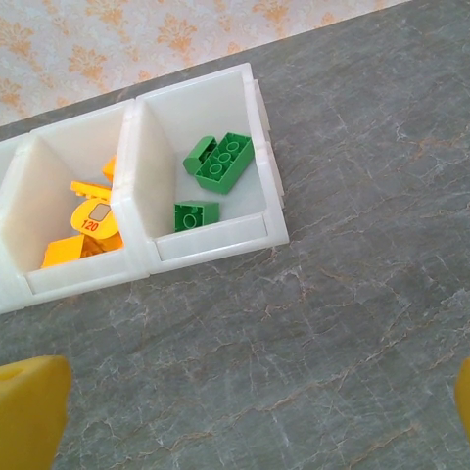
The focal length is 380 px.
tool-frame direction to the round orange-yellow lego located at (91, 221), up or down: Down
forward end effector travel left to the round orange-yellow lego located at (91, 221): 26 cm
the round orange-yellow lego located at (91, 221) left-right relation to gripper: Left
